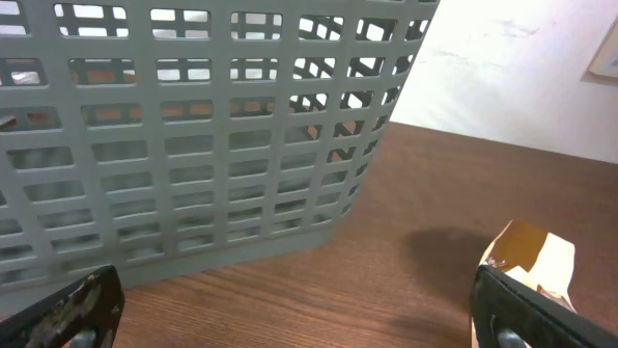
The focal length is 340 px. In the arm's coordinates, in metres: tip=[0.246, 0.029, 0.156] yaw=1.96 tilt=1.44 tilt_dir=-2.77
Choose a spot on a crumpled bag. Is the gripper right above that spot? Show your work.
Crumpled bag: pixel (526, 260)
Spot straight below the gripper: below the picture
Error right in the picture: about 0.222 m
Error up in the picture: about 0.150 m
Picture right, in the arm's axes = (cos(yaw), sin(yaw)) = (cos(1.96), sin(1.96)) = (-0.379, 0.925)
Picture up, in the arm's axes = (-sin(yaw), cos(yaw)) = (-0.925, -0.379)
Move = error right * picture right + error up * picture up = 0.222 * (-0.379, 0.925) + 0.150 * (-0.925, -0.379) = (-0.223, 0.149) m
New position = tip + move = (0.246, 0.029) + (-0.223, 0.149) = (0.023, 0.178) m
Distance to move = sqrt((-0.223)^2 + 0.149^2) = 0.268 m
Lined up (within 0.02 m)? 0.268 >= 0.02, so no
